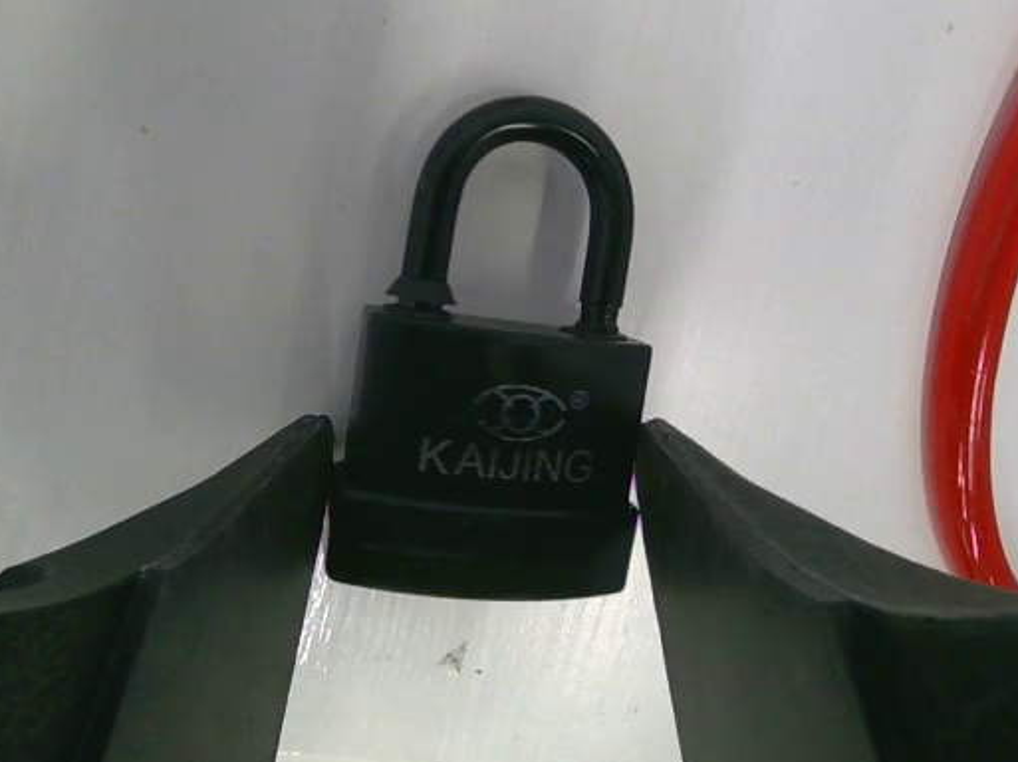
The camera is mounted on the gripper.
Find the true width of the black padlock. approx. 5.1 cm
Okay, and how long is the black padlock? approx. 8.7 cm
